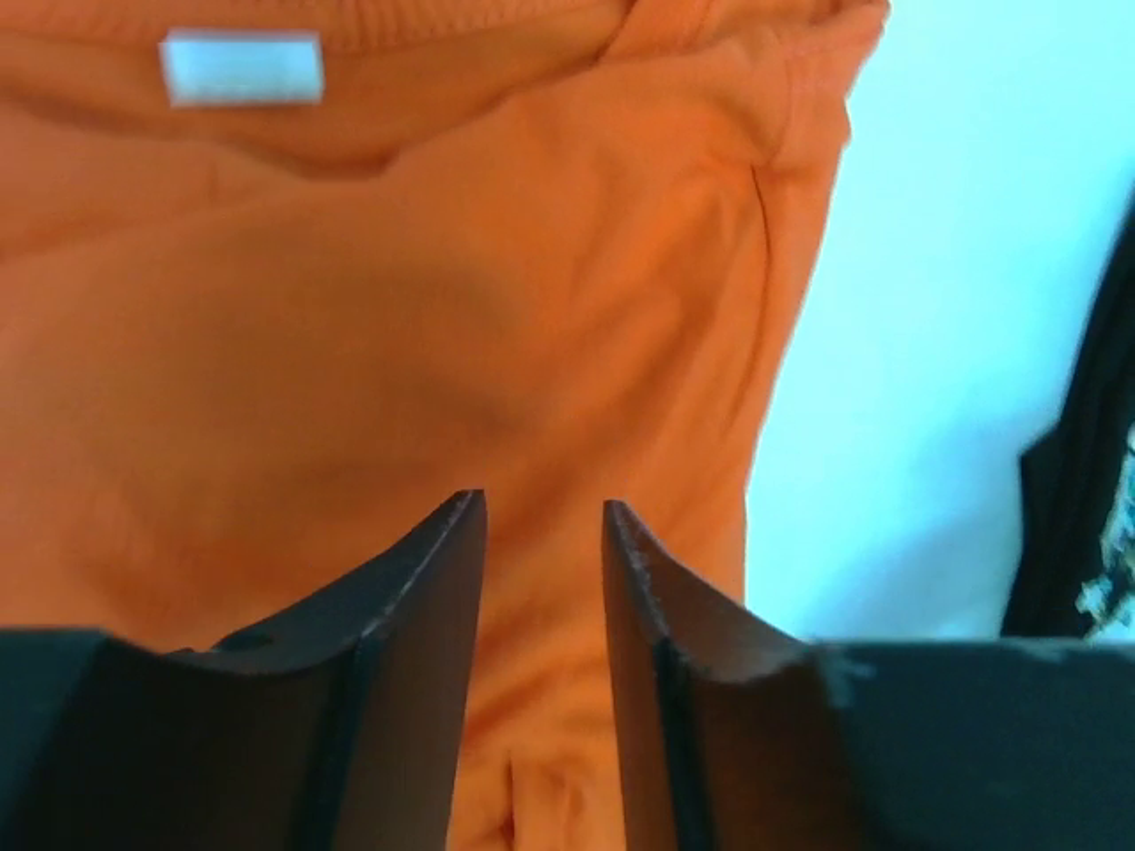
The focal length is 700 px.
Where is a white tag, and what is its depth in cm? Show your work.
Position in the image: (240, 68)
Opposite edges: (164, 69), (323, 69)
Size in pixels = 323 - 164 = 159 px
Actual size: about 2.8 cm
Distance = focal length * actual size / size in pixels = 700 * 2.8 / 159 = 12.3 cm
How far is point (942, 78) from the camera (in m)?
0.21
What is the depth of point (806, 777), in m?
0.03
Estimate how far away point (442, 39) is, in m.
0.14
